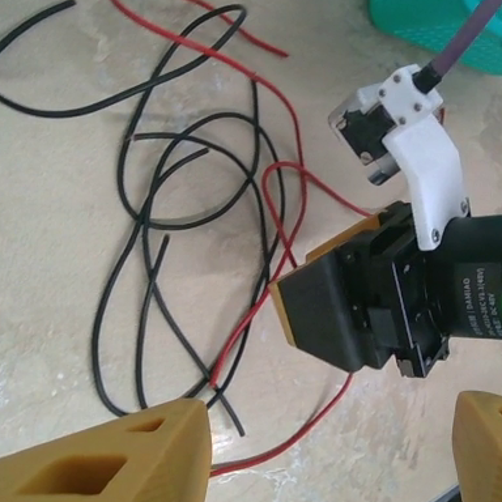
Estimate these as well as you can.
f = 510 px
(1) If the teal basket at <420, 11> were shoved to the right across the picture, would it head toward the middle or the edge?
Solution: The edge.
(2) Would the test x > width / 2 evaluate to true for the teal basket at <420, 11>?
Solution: Yes.
